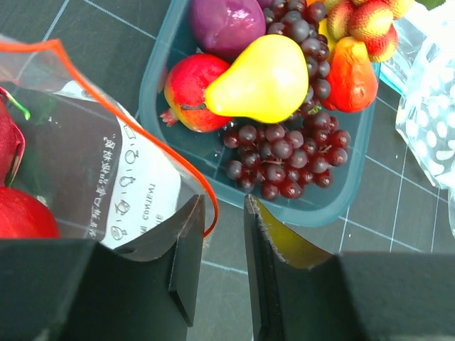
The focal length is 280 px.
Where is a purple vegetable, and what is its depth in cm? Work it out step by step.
Pixel: (225, 25)
Edge pixels: (193, 30), (264, 30)
Span in the image = 264 - 193 = 71 px
Physical span ≈ 6.9 cm
Distance = focal length * physical span / span in the image = 280 * 6.9 / 71 = 27.2 cm
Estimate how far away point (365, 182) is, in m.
0.428
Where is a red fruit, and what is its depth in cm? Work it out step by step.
Pixel: (190, 77)
Edge pixels: (196, 54), (196, 131)
Span in the image = 131 - 54 = 77 px
Physical span ≈ 7.2 cm
Distance = focal length * physical span / span in the image = 280 * 7.2 / 77 = 26.2 cm
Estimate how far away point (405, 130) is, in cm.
47.8
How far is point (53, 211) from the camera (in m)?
0.253
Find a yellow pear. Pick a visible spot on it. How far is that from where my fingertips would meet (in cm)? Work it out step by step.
Where the fingertips would meet: pixel (223, 203), depth ≈ 14.9 cm
Yellow pear: pixel (263, 88), depth ≈ 21.4 cm
Forward = object depth - fingertip depth = 21.4 - 14.9 = 6.5 cm
Right of the fingertips ≈ 3.0 cm
Down from the fingertips ≈ -8.1 cm
Total distance = sqrt(forward^2 + right^2 + down^2) = sqrt(6.5^2 + 3.0^2 + (-8.1)^2) = 10.8 cm
